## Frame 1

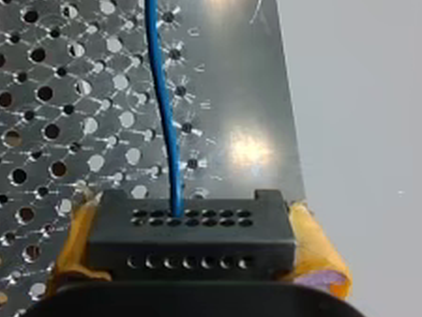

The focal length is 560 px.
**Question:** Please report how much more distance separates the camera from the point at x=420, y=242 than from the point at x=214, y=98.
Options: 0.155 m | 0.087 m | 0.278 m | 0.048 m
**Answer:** 0.048 m

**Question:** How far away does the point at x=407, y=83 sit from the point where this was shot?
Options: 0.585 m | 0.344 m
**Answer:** 0.344 m

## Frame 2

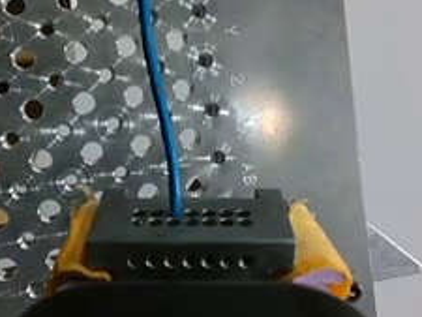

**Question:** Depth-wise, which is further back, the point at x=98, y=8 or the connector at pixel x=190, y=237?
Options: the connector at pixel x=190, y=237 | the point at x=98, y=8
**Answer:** the point at x=98, y=8

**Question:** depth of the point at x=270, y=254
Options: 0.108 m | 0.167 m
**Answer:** 0.108 m

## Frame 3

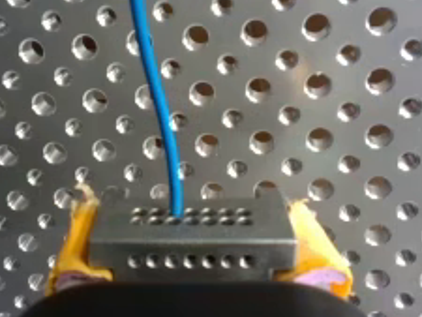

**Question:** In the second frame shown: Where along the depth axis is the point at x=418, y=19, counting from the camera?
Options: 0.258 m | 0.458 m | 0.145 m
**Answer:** 0.258 m

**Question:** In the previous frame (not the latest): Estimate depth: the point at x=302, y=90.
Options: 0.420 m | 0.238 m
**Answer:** 0.238 m

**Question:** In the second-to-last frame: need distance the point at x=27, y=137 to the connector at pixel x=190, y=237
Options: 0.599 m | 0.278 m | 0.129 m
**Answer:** 0.129 m

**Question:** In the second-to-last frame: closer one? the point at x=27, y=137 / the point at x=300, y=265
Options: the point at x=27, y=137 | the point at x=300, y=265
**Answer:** the point at x=300, y=265

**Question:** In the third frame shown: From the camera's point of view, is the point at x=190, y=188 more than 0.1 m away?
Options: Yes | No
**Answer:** Yes

